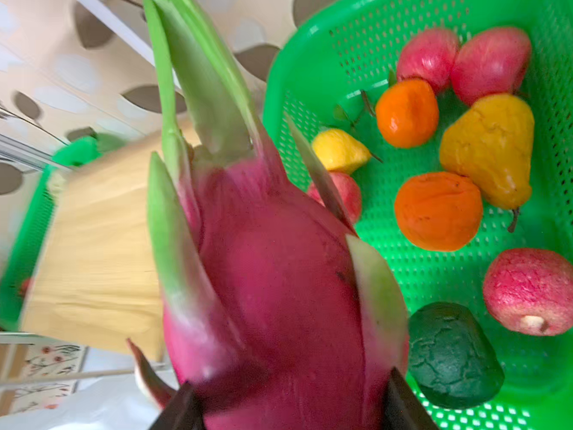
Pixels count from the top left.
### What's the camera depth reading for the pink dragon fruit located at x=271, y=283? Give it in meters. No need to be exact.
0.08m

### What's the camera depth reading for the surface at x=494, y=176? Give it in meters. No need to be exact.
0.22m

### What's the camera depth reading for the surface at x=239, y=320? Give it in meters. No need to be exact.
0.08m

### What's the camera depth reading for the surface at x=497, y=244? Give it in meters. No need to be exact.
0.24m

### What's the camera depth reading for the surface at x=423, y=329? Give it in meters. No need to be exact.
0.20m

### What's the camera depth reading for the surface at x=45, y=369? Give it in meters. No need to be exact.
0.52m

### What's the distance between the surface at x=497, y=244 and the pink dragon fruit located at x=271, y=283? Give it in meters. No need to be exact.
0.24m

